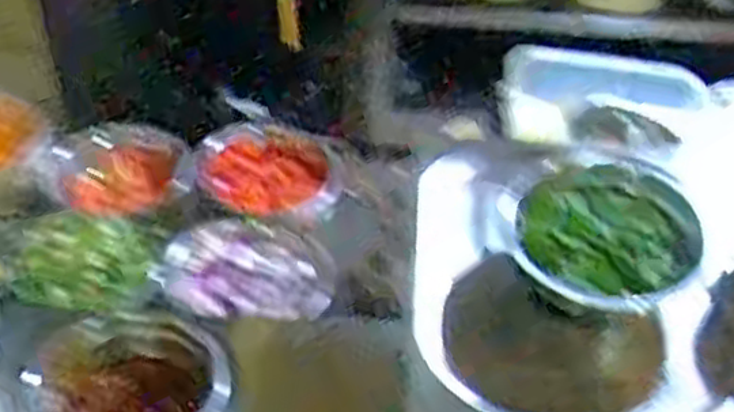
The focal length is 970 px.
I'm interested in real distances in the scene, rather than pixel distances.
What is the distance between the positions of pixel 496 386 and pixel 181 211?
50.3 cm

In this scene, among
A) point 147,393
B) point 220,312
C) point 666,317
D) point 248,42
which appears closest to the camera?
point 666,317

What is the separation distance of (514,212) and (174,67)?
4.901ft

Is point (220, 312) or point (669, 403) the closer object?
point (669, 403)

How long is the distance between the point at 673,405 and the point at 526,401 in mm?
124

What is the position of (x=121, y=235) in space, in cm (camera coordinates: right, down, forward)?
(-26.4, 3.2, 103.6)

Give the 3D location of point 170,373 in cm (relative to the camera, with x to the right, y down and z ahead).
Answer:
(-16.7, 14.2, 81.5)

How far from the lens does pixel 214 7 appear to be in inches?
81.76

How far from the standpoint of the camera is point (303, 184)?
113.3 centimetres

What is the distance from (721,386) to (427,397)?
0.750ft

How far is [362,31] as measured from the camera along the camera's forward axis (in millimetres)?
2163

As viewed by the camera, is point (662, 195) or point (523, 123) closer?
point (662, 195)

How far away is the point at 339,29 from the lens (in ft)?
7.012

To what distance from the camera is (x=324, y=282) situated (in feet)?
3.339

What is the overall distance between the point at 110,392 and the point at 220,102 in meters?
1.340

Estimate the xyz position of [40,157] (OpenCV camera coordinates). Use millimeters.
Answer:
(-384, -57, 1137)

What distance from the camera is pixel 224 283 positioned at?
3.379 ft

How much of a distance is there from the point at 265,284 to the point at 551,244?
1.237 feet

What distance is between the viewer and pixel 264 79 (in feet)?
7.144

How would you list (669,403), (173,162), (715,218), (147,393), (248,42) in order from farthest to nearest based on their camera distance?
(248,42) → (715,218) → (173,162) → (147,393) → (669,403)

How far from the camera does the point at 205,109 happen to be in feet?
6.849

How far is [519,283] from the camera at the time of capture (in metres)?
0.737

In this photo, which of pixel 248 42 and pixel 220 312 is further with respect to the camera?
pixel 248 42
